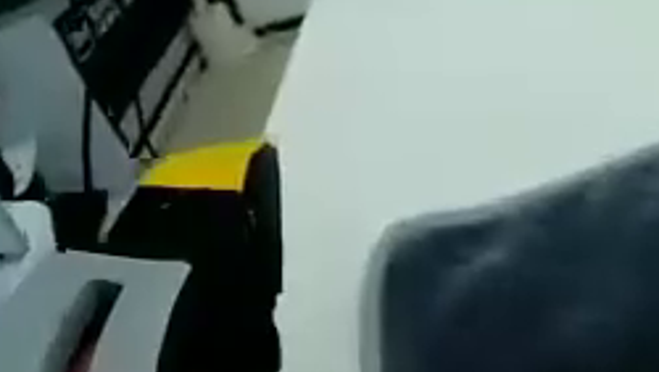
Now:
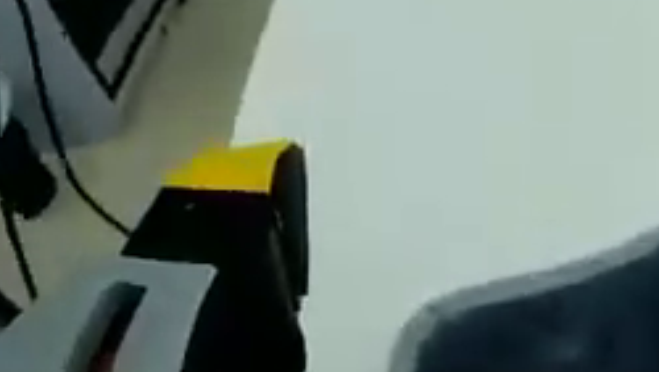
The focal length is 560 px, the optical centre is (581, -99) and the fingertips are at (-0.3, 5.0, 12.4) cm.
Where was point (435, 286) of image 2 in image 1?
[398, 216]
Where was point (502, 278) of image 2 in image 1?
[449, 210]
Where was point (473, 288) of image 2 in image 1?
[430, 214]
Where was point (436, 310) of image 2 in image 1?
[403, 226]
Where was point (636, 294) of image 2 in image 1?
[544, 221]
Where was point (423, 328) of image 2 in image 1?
[392, 241]
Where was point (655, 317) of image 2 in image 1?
[557, 238]
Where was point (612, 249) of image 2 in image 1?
[528, 191]
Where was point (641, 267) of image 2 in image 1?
[548, 202]
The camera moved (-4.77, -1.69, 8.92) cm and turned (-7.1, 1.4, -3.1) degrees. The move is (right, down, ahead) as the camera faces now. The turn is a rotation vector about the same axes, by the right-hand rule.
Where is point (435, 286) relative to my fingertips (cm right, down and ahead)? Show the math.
Same point in image 1: (398, 216)
Lens distortion: too large to triangulate
Depth by eye: about 17.3 cm
Right of the camera: about -5.6 cm
Down from the camera: about 14.8 cm
Offset = (right, down, depth) - fingertips = (-5.6, 14.8, 17.3) - (-0.3, 5.0, 12.4) = (-5.3, 9.8, 4.9) cm
Between the fingers? no
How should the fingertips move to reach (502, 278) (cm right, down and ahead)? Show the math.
Same point in image 1: (449, 210)
Lens distortion: too large to triangulate
Depth by eye: about 16.8 cm
Right of the camera: about -2.9 cm
Down from the camera: about 13.6 cm
Offset = (right, down, depth) - fingertips = (-2.9, 13.6, 16.8) - (-0.3, 5.0, 12.4) = (-2.6, 8.6, 4.4) cm
Between the fingers? no
